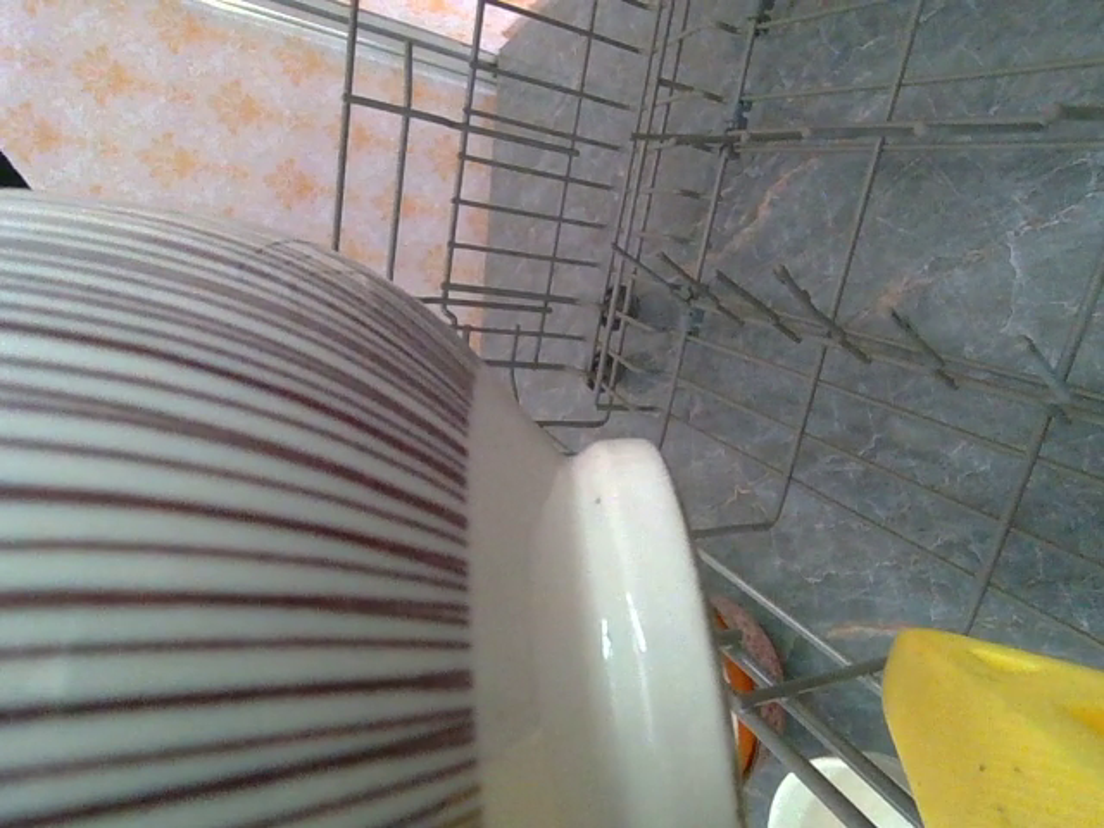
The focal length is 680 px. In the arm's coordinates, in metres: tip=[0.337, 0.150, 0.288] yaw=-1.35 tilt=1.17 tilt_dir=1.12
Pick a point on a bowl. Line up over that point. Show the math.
Bowl: pixel (225, 518)
Where the gripper would land: right of the image
Gap right in the image ≈ 0.027 m (measured parallel to the ground, though from here the point appears left of the landing spot)
Gap up in the image ≈ 0.021 m
Image right, in the arm's axes = (cos(yaw), sin(yaw)) = (cos(-1.35), sin(-1.35)) = (0.219, -0.976)
Image up, in the arm's axes = (-sin(yaw), cos(yaw)) = (0.976, 0.219)
Move = gap right × image right + gap up × image up = 0.027 × (0.219, -0.976) + 0.021 × (0.976, 0.219) = (0.026, -0.022) m
Goal = tip + move = (0.337, 0.150) + (0.026, -0.022) = (0.363, 0.128) m
Length of the move = √(0.026² + (-0.022)²) = 0.034 m
Lined up before the move (within 0.02 m)? 0.034 ≥ 0.02, so no
